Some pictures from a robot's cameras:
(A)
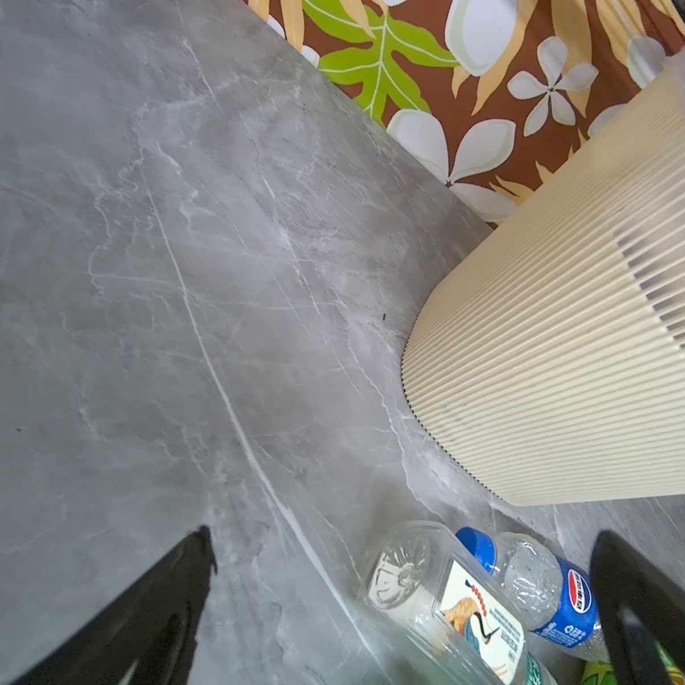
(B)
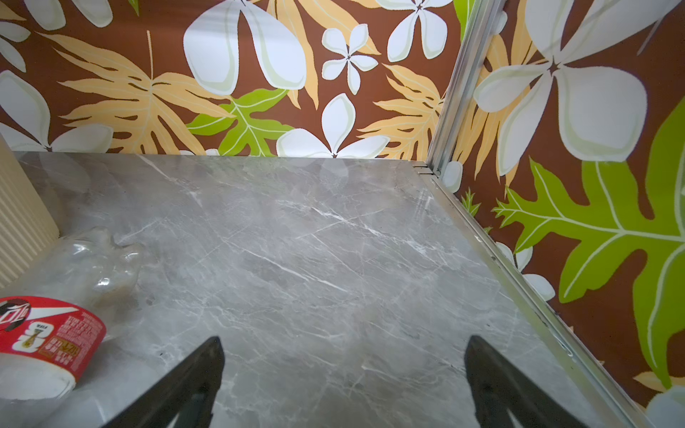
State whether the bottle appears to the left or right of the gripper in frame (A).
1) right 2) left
1
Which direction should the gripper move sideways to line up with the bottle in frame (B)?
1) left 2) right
1
